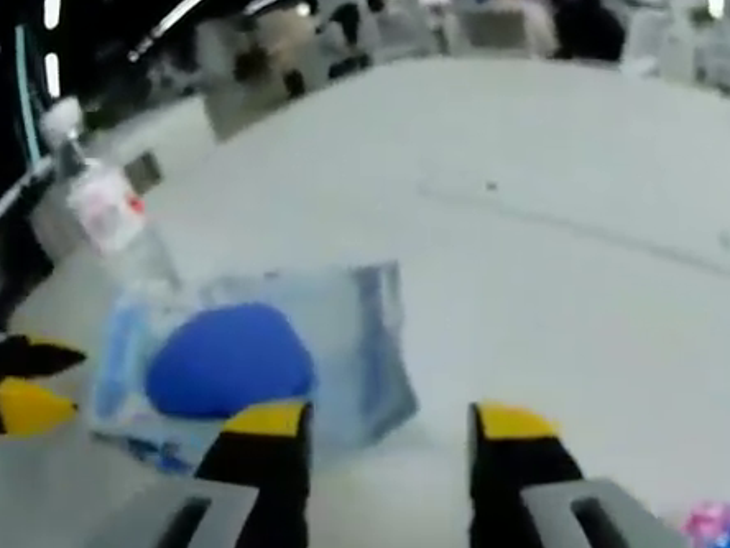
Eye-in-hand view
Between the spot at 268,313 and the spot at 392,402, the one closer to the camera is the spot at 392,402.
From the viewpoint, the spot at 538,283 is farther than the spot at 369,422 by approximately 4.8 centimetres.
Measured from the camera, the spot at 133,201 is 21.4 centimetres away.
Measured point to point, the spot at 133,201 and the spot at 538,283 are 27.8 centimetres apart.
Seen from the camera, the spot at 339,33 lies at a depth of 232.3 centimetres.
